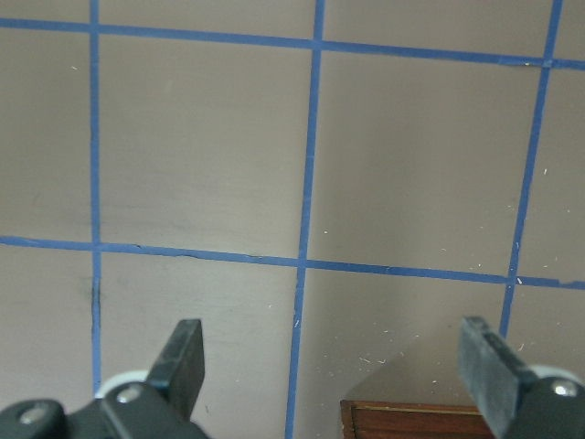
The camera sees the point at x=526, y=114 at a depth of 461 mm.
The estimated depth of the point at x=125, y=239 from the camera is 493 mm.
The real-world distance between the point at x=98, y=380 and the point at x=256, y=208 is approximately 290 mm.
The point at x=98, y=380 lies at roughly 521 mm from the camera.
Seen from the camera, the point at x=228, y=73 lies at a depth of 462 mm.
